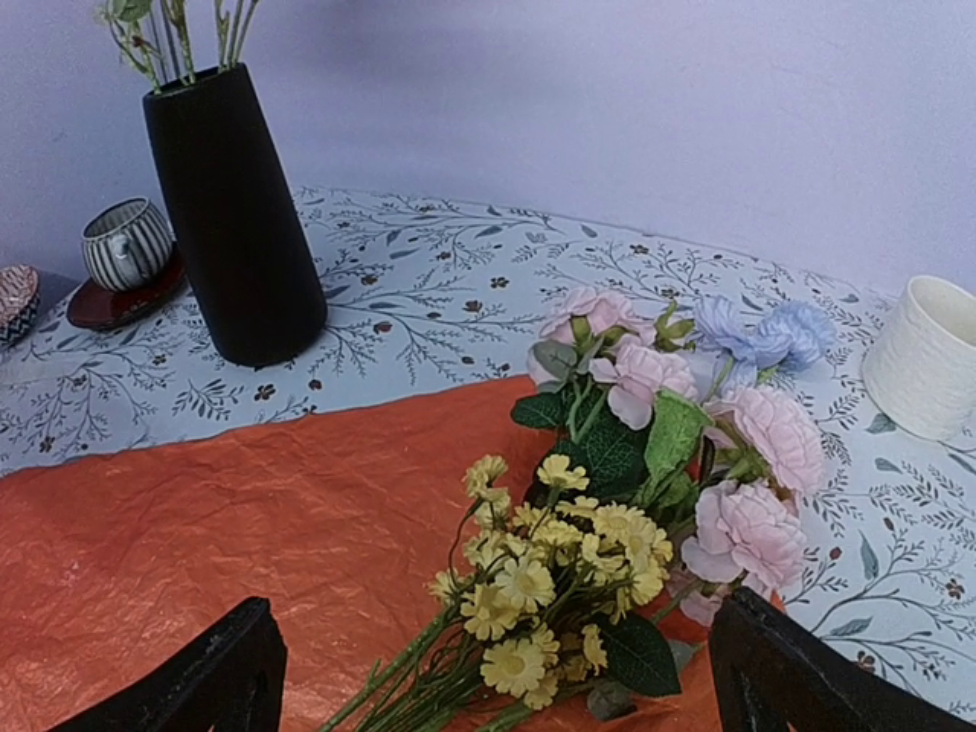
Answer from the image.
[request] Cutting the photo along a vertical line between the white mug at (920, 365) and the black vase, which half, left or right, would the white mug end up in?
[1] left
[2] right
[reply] 2
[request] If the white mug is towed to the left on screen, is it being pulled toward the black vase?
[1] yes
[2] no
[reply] 1
